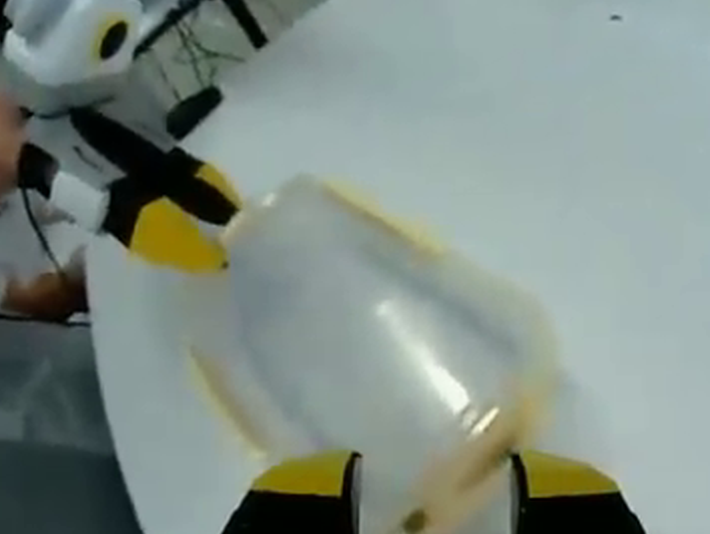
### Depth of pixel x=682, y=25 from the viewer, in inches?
10.0

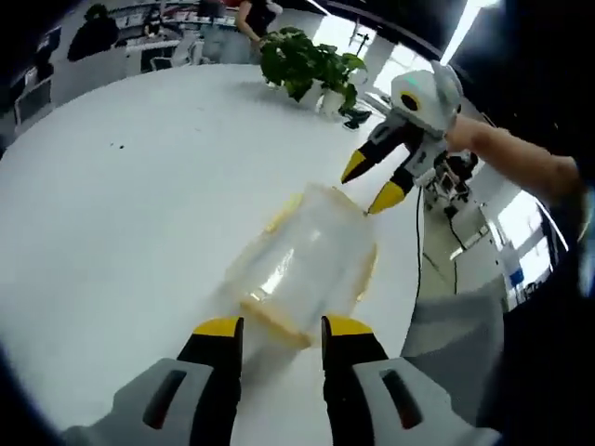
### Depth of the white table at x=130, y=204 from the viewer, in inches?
7.8

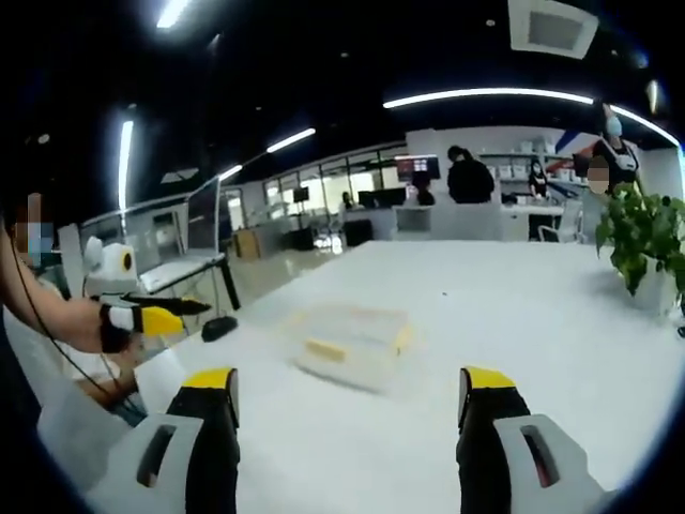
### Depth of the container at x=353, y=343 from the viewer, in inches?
15.2

